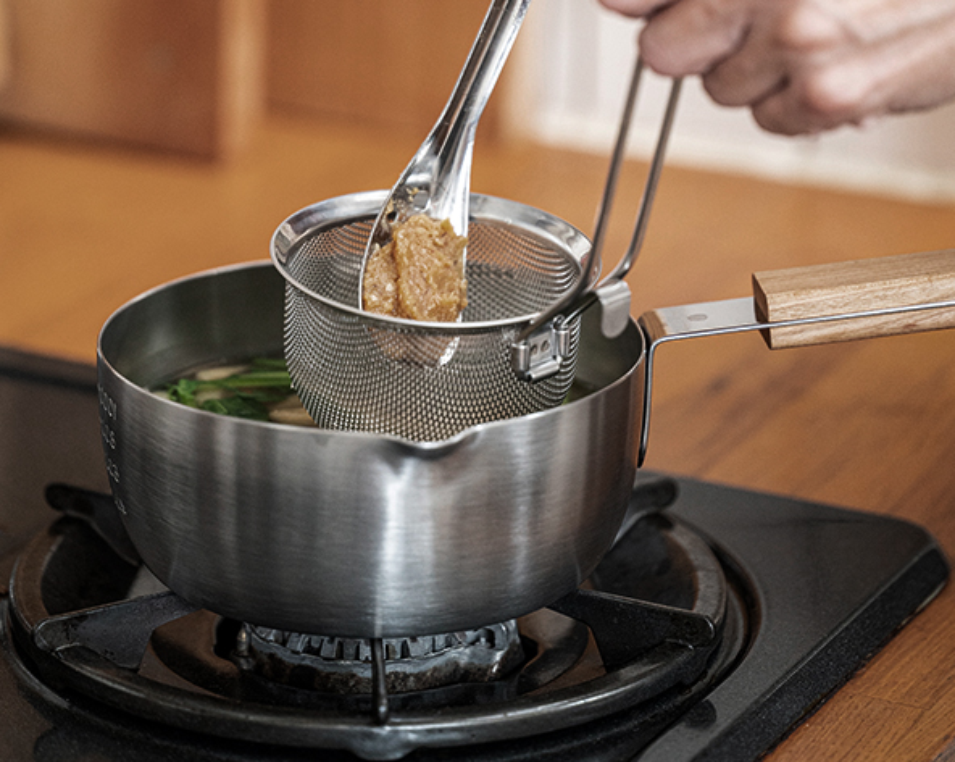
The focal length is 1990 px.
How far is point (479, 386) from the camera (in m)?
0.628
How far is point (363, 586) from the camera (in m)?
0.576
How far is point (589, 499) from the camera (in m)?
0.600
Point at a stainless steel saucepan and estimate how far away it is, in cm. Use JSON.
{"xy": [350, 486], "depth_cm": 56.4}
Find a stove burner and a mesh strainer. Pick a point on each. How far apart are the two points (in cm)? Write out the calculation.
Stove burner: at (399, 659), depth ≈ 63.0 cm
Mesh strainer: at (420, 352), depth ≈ 62.0 cm
Gap in the image plane ≈ 9.7 cm
Depth gap = 63.0 - 62.0 = 1.0 cm
Distance = √(gap in the image plane² + depth gap²) = √(9.7² + 1.0²) = 9.8 cm
